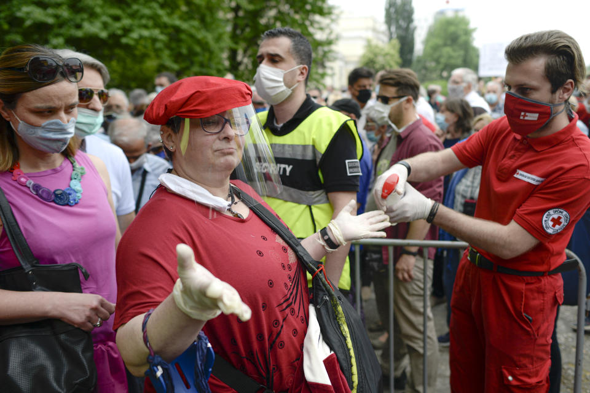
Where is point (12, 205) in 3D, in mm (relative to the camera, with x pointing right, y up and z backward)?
(-1230, -39, -1891)

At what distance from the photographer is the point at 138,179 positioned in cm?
375

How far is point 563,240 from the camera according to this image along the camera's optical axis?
7.28 feet

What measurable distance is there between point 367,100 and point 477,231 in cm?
445

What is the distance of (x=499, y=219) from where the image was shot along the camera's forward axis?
229 cm

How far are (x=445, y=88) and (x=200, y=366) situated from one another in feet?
125

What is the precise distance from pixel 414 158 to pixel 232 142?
1.36 metres

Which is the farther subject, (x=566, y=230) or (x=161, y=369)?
(x=566, y=230)

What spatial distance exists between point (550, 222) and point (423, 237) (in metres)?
1.50

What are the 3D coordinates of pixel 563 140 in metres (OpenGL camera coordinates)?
(1.31, 0.27, -2.11)

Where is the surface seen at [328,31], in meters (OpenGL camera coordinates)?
(1.44, 7.11, -18.70)

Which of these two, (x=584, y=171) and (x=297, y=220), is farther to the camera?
(x=297, y=220)

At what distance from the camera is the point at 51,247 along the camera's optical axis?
1.93 metres

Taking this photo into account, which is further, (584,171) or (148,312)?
(584,171)

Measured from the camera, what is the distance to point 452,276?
13.6 ft

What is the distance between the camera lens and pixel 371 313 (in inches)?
207

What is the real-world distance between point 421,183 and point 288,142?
1.50 metres

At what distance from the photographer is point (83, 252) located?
2070mm

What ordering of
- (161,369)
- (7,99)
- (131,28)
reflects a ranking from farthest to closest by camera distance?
1. (131,28)
2. (7,99)
3. (161,369)

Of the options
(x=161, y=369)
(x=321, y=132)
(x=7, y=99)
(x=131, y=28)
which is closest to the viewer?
(x=161, y=369)

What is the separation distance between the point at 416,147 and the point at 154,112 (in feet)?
8.30

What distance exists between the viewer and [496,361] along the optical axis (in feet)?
7.54

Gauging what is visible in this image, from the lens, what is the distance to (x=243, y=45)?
16984 millimetres
